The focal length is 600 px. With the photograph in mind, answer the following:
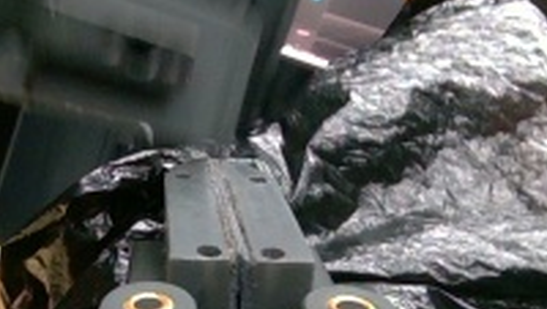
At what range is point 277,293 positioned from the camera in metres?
0.081

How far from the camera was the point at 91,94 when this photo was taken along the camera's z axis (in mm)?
93

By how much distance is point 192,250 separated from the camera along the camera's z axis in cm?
8.1

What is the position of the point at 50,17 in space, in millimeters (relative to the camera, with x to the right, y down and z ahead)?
(-31, -19, 80)

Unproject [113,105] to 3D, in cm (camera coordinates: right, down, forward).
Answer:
(-2.5, -0.8, 9.1)

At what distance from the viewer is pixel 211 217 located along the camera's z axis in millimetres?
91

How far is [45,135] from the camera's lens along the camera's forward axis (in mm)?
1494

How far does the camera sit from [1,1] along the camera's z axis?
75 mm

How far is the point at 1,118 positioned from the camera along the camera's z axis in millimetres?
1414

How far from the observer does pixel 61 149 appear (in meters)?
1.541

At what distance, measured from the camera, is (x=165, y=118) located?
0.281ft

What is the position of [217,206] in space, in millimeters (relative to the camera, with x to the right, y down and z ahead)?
(-10, 9, 99)
